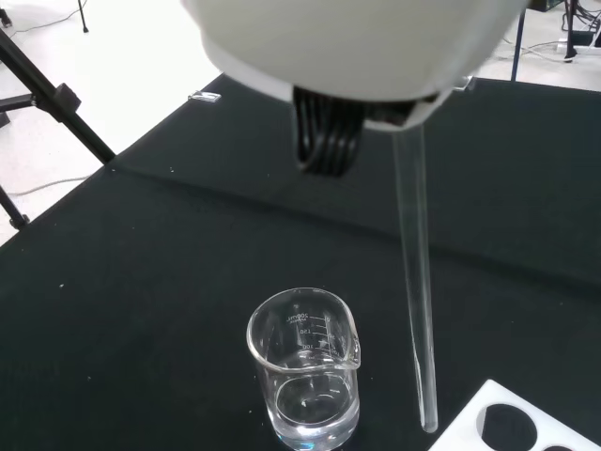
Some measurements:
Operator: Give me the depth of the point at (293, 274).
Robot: ~53.0 cm
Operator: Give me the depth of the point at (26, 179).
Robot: ~207.2 cm
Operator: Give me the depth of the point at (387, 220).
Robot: ~57.3 cm
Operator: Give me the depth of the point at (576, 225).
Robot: ~53.8 cm
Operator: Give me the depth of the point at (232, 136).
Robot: ~72.8 cm
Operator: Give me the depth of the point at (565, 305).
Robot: ~46.9 cm
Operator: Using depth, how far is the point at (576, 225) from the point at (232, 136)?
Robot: ~40.8 cm
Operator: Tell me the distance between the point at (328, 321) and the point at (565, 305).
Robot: ~21.1 cm
